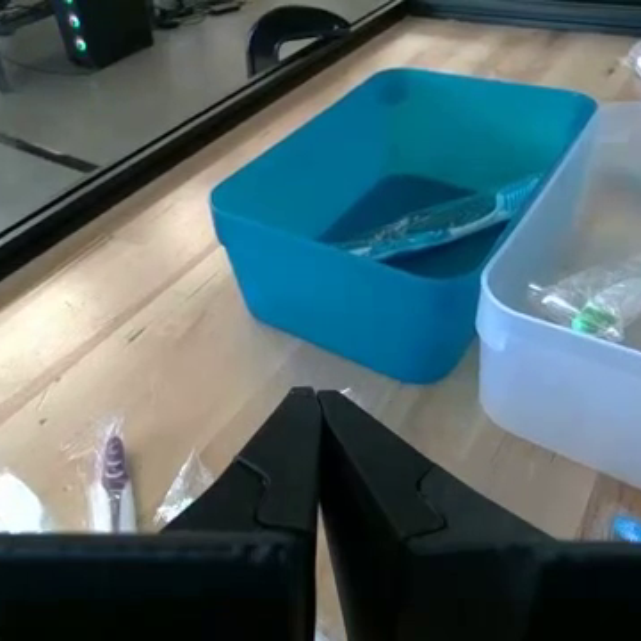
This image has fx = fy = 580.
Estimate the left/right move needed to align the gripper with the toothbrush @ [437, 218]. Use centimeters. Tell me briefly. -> Close to 8.9 centimeters right.
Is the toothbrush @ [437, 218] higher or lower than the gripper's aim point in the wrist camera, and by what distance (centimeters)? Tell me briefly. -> 0.1 centimeters up in the wrist view.
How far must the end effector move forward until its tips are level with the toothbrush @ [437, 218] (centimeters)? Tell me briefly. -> 23.4 centimeters from the fingertips.
